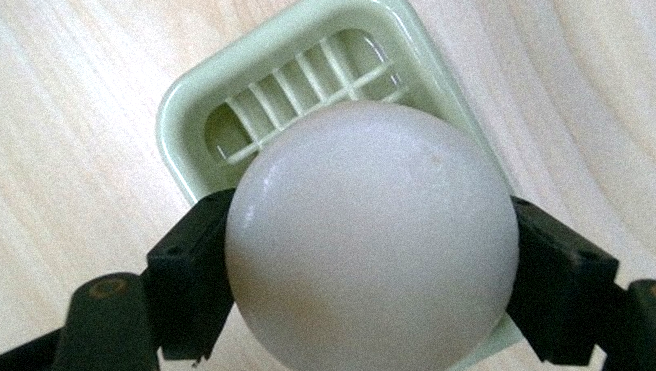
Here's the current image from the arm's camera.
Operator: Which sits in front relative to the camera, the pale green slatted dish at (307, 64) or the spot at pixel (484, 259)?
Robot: spot at pixel (484, 259)
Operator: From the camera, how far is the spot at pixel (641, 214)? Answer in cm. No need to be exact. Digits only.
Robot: 14
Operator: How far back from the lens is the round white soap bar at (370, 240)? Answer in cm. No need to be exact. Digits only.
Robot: 7
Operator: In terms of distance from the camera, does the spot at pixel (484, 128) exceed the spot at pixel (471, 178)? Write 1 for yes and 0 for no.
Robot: 1
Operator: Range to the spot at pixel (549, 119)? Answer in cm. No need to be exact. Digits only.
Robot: 13
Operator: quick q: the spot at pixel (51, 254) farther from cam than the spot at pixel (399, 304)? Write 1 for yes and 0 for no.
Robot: 1
